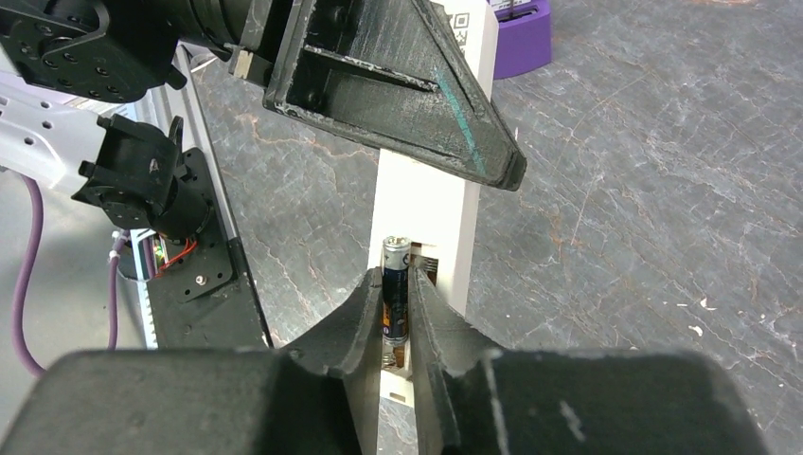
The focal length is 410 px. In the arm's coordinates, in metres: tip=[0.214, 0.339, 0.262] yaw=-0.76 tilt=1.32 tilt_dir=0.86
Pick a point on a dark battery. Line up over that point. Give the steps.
Dark battery: at (397, 245)
Where the gripper would land: (395, 275)
Offset right in the image ≈ 0.002 m
Offset up in the image ≈ 0.006 m
Image right, in the arm's axes = (cos(yaw), sin(yaw)) = (cos(-0.76), sin(-0.76)) = (0.725, -0.689)
Image up, in the arm's axes = (-sin(yaw), cos(yaw)) = (0.689, 0.725)
Move = offset right × image right + offset up × image up = 0.002 × (0.725, -0.689) + 0.006 × (0.689, 0.725) = (0.006, 0.003) m
New position = tip + move = (0.214, 0.339) + (0.006, 0.003) = (0.220, 0.342) m
Distance to move = √(0.006² + 0.003²) = 0.007 m
Lined up before the move (within 0.02 m)? 0.007 < 0.02, so yes
